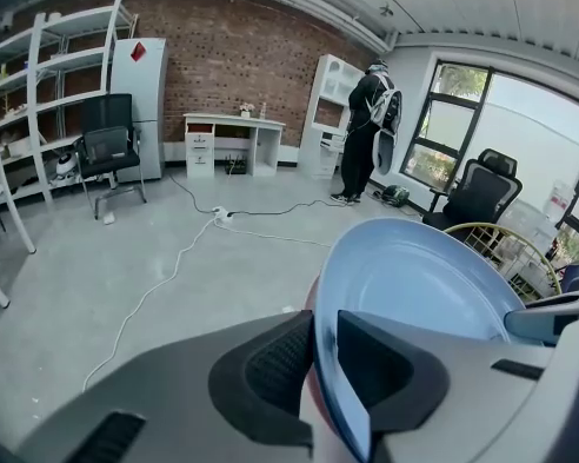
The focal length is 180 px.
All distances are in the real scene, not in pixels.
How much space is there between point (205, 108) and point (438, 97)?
342.0 cm

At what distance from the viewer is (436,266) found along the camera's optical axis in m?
0.136

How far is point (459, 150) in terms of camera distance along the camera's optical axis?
5.515ft

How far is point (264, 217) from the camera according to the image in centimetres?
152.7

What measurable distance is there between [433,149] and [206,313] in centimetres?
336.0

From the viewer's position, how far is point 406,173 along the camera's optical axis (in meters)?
2.594

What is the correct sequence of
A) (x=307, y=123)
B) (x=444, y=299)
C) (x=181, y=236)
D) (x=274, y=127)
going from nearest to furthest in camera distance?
(x=444, y=299)
(x=181, y=236)
(x=274, y=127)
(x=307, y=123)

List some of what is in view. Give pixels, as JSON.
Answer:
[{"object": "pink plate", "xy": [310, 295]}]

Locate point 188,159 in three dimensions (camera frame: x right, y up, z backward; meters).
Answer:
(-1.172, 0.799, -1.880)

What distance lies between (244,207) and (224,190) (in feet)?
1.401

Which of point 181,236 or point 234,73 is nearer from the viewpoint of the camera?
point 181,236

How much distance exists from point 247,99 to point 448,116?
2.985 meters

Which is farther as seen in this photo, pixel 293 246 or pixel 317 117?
pixel 317 117

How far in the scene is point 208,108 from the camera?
80.14 inches

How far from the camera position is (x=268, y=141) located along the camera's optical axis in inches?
93.93

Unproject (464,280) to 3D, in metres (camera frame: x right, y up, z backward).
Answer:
(0.173, -0.053, -0.125)

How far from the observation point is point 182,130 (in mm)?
2060

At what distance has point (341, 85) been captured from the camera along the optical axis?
215.0 centimetres
